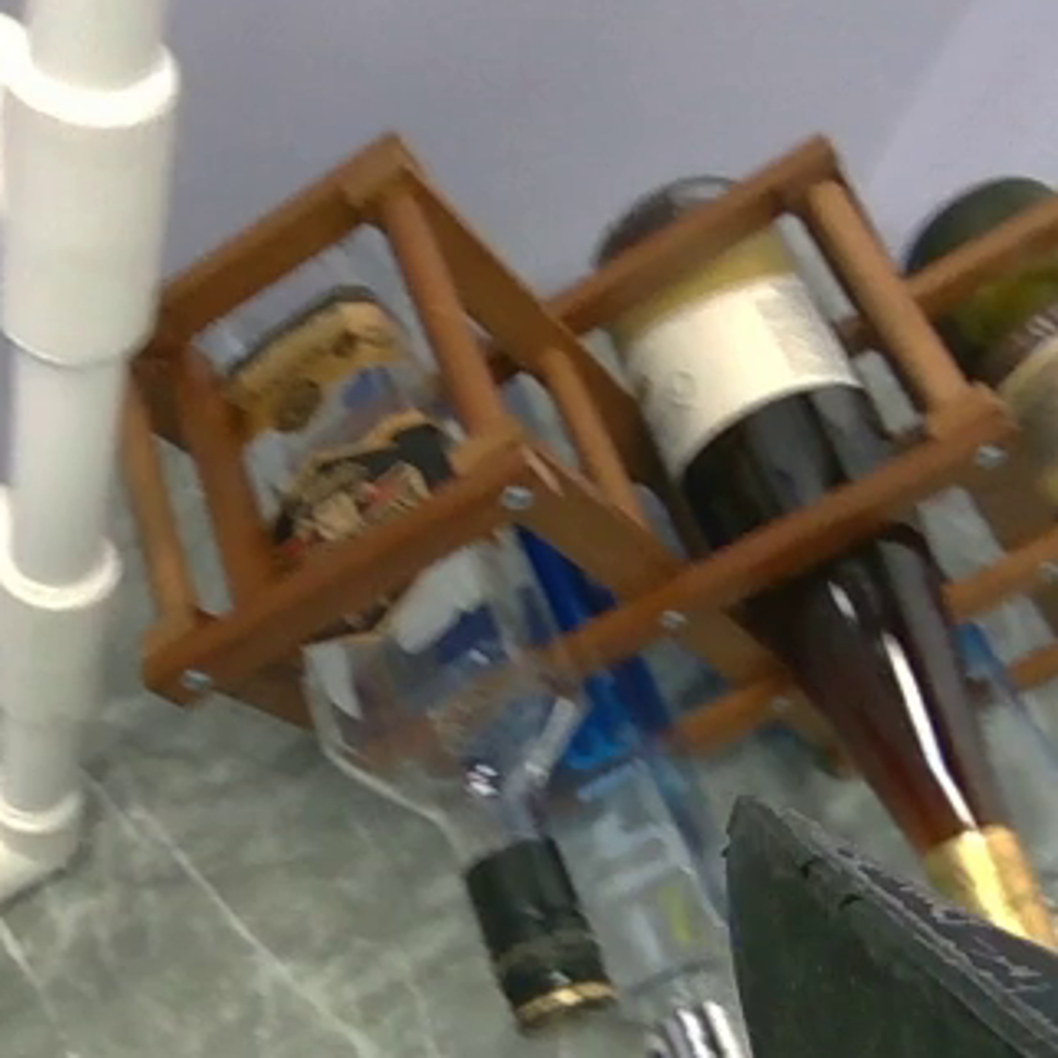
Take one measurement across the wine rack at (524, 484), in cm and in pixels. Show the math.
Actual size ~ 19.8 cm
Opposite edges: (750, 175), (750, 731)
Size in the image = 731 - 175 = 556 px
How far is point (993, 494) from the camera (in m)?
0.46
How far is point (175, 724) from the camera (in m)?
0.57
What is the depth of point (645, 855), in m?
0.46
